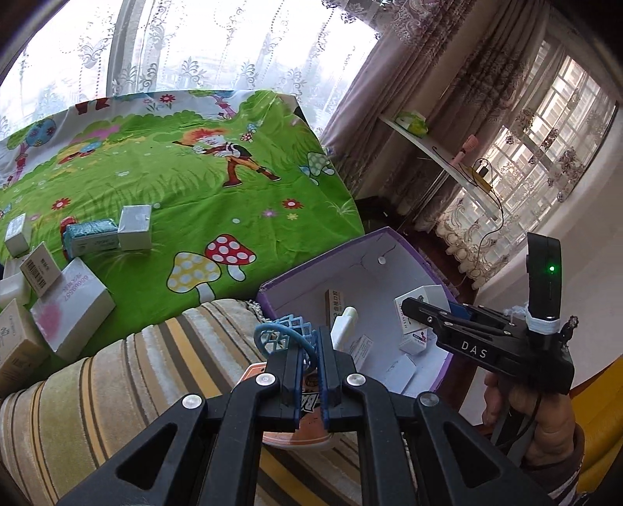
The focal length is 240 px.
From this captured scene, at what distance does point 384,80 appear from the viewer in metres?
0.702

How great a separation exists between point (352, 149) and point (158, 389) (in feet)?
3.741

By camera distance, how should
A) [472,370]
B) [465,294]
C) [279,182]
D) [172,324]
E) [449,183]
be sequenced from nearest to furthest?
[172,324]
[279,182]
[472,370]
[449,183]
[465,294]

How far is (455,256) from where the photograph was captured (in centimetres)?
153.4

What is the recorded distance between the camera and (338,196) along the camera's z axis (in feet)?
1.462

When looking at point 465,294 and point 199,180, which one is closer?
point 199,180

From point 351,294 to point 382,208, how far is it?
1485mm

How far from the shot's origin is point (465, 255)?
1.455 meters

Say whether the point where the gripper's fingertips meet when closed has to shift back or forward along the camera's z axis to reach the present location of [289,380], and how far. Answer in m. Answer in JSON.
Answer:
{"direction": "back", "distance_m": 0.055}

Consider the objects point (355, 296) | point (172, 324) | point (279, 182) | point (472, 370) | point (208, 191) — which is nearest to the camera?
point (172, 324)

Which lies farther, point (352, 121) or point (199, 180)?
point (352, 121)

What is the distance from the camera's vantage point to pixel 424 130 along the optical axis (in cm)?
88.1

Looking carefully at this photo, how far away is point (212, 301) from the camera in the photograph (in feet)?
0.726

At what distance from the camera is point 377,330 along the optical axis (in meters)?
0.427

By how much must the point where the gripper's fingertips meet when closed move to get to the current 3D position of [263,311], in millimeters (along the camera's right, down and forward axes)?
(-47, 12, 124)

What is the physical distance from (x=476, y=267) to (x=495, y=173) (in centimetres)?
68.2

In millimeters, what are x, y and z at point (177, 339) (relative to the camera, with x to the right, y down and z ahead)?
(-95, 52, 154)

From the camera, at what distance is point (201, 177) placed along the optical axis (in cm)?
35.3

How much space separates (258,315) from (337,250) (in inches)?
6.67

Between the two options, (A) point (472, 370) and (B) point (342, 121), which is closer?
(B) point (342, 121)

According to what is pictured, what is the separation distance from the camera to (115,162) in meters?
0.305

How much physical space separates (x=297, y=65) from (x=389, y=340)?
949 millimetres

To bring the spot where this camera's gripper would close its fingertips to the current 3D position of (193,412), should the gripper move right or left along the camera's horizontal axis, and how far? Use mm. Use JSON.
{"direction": "left", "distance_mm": 34}

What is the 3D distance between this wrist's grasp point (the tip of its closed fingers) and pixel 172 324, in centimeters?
11.8

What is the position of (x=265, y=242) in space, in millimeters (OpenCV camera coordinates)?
(-56, -35, 318)

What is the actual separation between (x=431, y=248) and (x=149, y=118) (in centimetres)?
187.0

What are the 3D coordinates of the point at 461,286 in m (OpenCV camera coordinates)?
(1.169, 0.132, 1.547)
